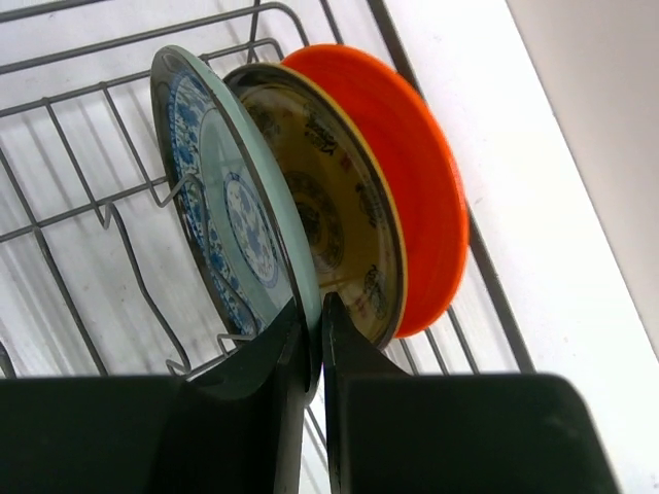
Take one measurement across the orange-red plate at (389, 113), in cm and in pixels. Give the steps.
Physical span ≈ 11.6 cm
Edges: (341, 45), (448, 303)
Span in pixels = √((448 − 341)² + (303 − 45)²) = 279 px
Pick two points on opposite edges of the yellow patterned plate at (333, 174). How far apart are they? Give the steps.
Physical span ≈ 11.6 cm
Edges: (275, 65), (396, 330)
Span in pixels = √((396 − 275)² + (330 − 65)²) = 291 px
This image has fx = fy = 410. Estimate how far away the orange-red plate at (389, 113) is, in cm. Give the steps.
Depth = focal length × physical span / span in pixels = 410 × 11.6 / 279 = 17.0 cm
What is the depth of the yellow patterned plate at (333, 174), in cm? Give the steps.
Depth = focal length × physical span / span in pixels = 410 × 11.6 / 291 = 16.3 cm
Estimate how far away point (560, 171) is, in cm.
35.6
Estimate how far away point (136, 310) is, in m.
0.247
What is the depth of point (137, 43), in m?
0.255
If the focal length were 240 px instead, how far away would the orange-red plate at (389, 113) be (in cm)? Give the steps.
Depth = focal length × physical span / span in pixels = 240 × 11.6 / 279 = 10.0 cm
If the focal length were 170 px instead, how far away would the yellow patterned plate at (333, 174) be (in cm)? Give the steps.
Depth = focal length × physical span / span in pixels = 170 × 11.6 / 291 = 6.8 cm
